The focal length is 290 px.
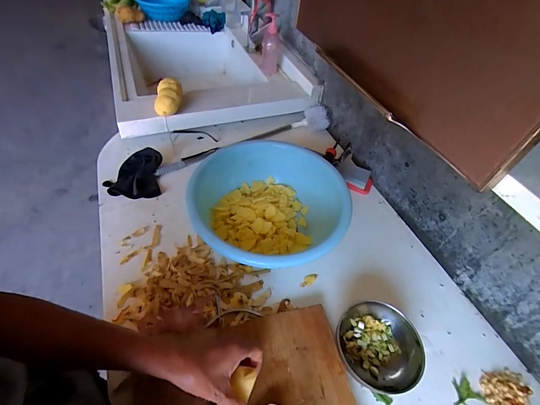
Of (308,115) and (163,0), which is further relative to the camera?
(163,0)

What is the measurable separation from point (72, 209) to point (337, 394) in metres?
1.74

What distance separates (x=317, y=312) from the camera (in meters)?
0.53

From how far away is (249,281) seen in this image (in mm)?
596

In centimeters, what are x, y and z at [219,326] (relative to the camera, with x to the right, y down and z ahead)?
(-9.2, 22.4, 52.7)

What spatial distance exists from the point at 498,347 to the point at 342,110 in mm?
674

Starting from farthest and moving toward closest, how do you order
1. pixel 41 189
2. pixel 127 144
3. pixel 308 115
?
pixel 41 189, pixel 308 115, pixel 127 144

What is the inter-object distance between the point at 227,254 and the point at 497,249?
493 millimetres

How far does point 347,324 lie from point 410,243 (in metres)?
0.27

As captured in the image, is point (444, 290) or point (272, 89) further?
point (272, 89)

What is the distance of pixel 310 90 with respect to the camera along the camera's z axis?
92.4 centimetres

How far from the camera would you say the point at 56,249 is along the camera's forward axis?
156.9 centimetres

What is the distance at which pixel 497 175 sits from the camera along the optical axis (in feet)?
0.67

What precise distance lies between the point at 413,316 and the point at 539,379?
0.740 ft

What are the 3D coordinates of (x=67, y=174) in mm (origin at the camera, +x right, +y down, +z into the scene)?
(-1250, -176, 1794)

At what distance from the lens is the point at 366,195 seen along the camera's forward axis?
780mm

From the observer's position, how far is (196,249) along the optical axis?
2.080 ft

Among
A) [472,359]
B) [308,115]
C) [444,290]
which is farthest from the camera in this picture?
[308,115]

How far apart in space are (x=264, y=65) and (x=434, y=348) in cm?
102.2

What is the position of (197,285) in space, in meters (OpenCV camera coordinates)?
(-0.141, 0.162, 0.568)

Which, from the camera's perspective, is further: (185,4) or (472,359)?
(185,4)

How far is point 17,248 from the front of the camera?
161.0 cm

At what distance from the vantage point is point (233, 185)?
2.412 feet
